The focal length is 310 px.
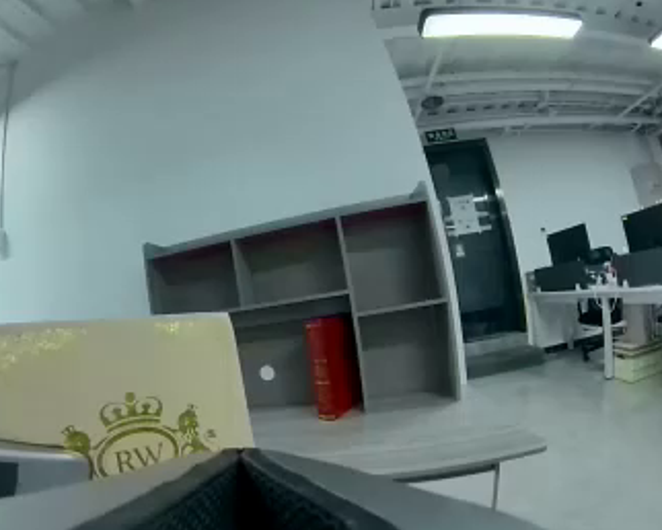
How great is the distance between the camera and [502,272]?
348.8cm

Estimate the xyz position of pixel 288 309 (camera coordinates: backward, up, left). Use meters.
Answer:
(-0.943, -0.136, 0.127)

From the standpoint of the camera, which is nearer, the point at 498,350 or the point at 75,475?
the point at 75,475

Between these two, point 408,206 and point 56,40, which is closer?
point 408,206

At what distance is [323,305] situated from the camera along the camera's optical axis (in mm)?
942

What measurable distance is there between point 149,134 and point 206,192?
38.0 centimetres

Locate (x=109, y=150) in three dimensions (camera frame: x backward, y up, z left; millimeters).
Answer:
(-1036, 499, 874)

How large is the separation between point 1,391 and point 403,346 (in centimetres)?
95.1

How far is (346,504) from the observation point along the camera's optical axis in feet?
0.21

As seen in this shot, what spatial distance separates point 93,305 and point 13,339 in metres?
1.15

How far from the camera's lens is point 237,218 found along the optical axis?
99.2 cm

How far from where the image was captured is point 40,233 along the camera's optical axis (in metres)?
1.01

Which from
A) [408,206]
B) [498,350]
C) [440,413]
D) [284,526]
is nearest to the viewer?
[284,526]

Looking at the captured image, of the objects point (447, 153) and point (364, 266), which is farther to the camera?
point (447, 153)

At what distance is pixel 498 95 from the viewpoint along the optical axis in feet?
10.08

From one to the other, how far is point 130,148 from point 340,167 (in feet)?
2.69

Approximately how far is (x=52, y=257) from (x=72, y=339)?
1.37 m

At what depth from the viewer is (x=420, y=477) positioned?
472mm

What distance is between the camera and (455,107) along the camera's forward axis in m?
3.25

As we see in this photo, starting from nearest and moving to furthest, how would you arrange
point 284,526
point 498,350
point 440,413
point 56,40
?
1. point 284,526
2. point 440,413
3. point 56,40
4. point 498,350

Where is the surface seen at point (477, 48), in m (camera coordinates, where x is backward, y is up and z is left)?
(-2.263, 1.719, -1.246)

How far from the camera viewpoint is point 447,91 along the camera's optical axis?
265.3 cm
